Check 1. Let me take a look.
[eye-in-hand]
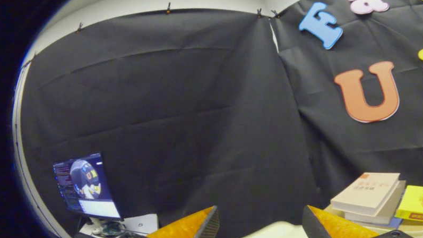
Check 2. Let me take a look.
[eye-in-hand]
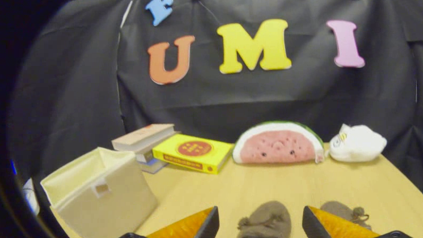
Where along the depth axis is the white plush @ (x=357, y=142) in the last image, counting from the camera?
36.9 cm
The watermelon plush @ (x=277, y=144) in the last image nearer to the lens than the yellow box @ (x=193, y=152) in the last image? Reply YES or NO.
YES
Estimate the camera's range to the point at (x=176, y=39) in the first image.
88.3 cm
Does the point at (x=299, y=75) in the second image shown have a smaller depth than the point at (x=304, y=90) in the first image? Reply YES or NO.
YES
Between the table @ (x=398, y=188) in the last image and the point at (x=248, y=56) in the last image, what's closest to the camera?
the table @ (x=398, y=188) in the last image
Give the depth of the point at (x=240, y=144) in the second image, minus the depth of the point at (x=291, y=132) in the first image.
-34.9 cm
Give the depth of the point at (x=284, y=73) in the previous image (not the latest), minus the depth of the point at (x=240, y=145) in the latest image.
43.9 cm
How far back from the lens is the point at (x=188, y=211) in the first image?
78.1 cm
